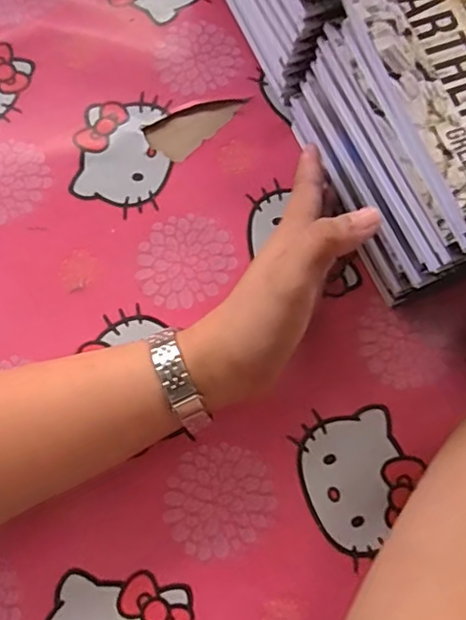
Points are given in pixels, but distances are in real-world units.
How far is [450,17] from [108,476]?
0.327 meters

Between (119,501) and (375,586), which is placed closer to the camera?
(375,586)

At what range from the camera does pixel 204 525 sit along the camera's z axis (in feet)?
1.161

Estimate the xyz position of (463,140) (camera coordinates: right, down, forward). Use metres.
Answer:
(0.115, -0.086, 0.296)

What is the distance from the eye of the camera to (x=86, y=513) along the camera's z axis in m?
0.347

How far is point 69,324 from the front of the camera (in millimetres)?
371

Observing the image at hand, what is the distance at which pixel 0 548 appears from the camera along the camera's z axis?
1.101 ft

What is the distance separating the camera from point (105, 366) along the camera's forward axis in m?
0.306

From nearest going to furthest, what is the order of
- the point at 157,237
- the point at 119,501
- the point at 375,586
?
the point at 375,586 → the point at 119,501 → the point at 157,237

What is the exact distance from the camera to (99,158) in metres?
0.393

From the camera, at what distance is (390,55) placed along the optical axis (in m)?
0.302

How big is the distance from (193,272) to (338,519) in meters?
0.177

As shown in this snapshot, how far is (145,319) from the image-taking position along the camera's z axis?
376 mm

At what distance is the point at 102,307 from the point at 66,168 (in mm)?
104

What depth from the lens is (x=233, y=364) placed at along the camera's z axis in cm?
29.9

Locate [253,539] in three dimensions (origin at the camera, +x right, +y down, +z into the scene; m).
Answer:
(0.011, 0.137, 0.355)

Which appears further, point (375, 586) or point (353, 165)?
point (353, 165)

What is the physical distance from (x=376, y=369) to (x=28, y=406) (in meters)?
0.216

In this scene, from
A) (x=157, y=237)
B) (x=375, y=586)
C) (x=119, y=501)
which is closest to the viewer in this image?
(x=375, y=586)

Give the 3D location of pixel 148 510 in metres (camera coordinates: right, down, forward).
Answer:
(-0.053, 0.121, 0.352)

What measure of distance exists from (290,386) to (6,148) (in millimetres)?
257

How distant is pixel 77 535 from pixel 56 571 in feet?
0.073
